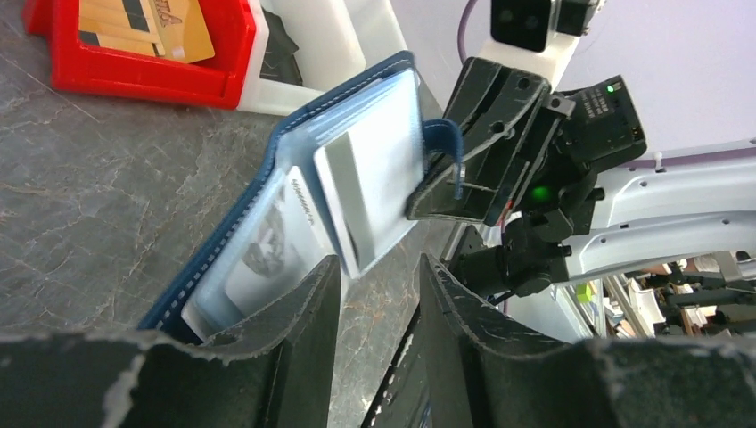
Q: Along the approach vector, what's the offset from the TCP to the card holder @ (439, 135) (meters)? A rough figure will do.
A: 0.08
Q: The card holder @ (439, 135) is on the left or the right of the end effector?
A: right
